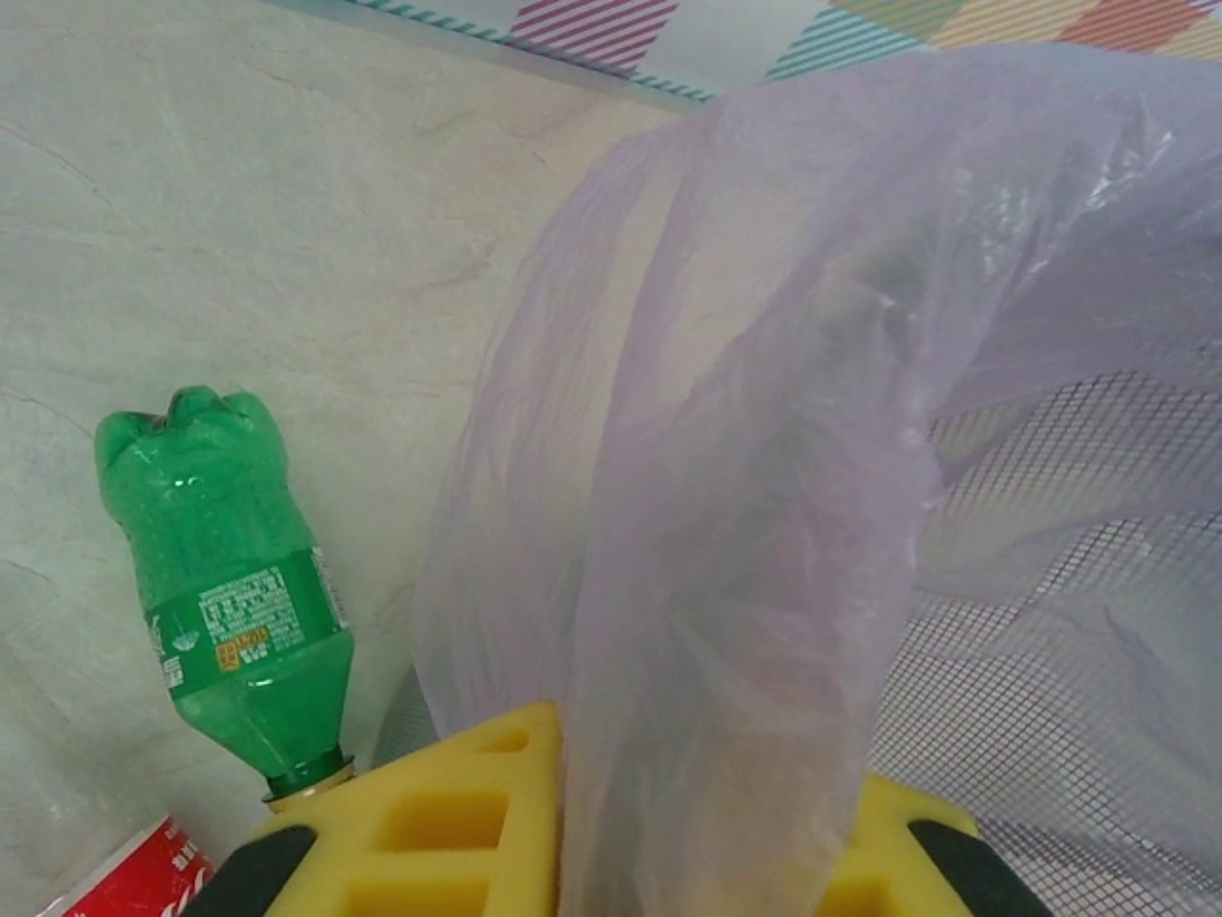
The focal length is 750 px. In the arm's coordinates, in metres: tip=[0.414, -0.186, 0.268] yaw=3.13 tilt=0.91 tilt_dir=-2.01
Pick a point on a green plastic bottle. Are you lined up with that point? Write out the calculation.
Green plastic bottle: pixel (252, 639)
Spot straight below the gripper: (606, 744)
Gap right in the image ≈ -0.030 m
Gap up in the image ≈ 0.030 m
Image right, in the arm's axes = (cos(yaw), sin(yaw)) = (cos(3.13), sin(3.13)) = (-1.000, 0.012)
Image up, in the arm's axes = (-sin(yaw), cos(yaw)) = (-0.012, -1.000)
Move = gap right * image right + gap up * image up = -0.030 * (-1.000, 0.012) + 0.030 * (-0.012, -1.000) = (0.030, -0.030) m
Goal = tip + move = (0.414, -0.186) + (0.030, -0.030) = (0.444, -0.216) m
Distance to move = sqrt(0.030^2 + (-0.030)^2) = 0.042 m
Lined up (within 0.02 m)? 0.042 >= 0.02, so no
